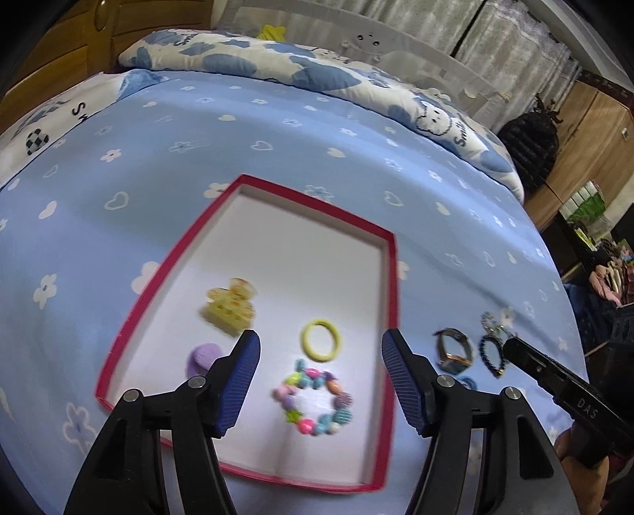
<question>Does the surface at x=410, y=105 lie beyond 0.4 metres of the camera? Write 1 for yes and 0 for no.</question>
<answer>1</answer>
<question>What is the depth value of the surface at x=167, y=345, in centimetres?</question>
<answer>16 centimetres</answer>
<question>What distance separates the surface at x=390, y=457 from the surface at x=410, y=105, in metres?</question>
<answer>1.05 metres</answer>
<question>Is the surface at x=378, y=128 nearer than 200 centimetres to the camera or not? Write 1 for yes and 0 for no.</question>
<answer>1</answer>
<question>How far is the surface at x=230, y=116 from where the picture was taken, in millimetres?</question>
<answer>432 millimetres</answer>
